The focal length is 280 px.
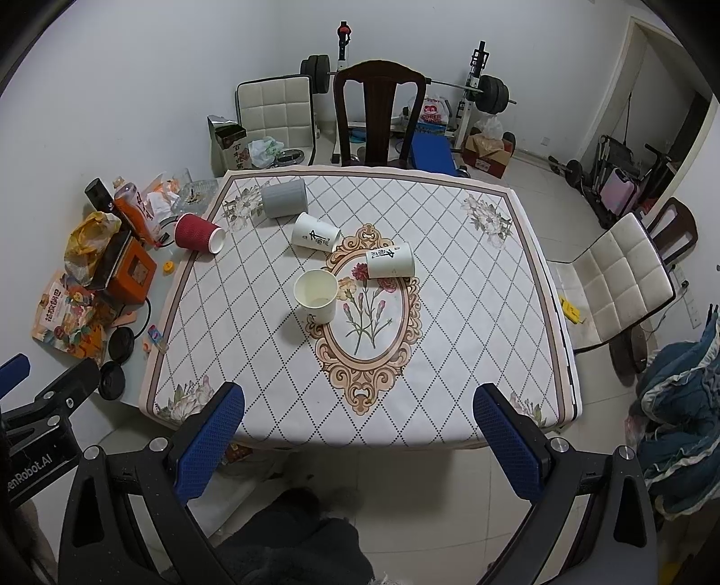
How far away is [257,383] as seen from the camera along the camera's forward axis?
1.501ft

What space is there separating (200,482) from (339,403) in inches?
15.41

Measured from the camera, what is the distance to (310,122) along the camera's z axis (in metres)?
1.211

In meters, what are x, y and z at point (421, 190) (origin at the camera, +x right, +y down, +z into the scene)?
(0.175, -0.317, 0.704)

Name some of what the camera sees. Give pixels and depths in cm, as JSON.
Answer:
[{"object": "red cup", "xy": [198, 232], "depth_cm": 53.6}, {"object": "white paper cup", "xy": [316, 296], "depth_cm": 46.9}, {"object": "patterned table", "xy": [472, 342], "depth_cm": 50.3}, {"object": "grey cup", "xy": [285, 198], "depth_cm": 58.1}]

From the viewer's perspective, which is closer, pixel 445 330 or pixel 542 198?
pixel 445 330

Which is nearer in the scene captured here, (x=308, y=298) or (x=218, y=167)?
(x=308, y=298)

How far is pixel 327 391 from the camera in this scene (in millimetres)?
457

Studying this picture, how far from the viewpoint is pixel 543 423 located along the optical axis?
424 mm

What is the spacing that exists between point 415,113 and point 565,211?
5.723 feet

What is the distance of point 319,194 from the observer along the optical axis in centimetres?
68.3

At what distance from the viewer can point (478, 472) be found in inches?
38.19

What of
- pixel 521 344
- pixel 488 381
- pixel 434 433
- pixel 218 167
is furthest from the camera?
pixel 218 167

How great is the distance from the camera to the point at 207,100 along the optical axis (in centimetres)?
83.1

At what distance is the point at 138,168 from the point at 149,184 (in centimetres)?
10.8

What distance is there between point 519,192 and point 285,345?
2.255 metres

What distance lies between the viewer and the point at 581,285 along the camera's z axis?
929mm

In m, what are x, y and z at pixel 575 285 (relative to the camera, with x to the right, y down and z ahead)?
(0.942, -0.090, 0.928)
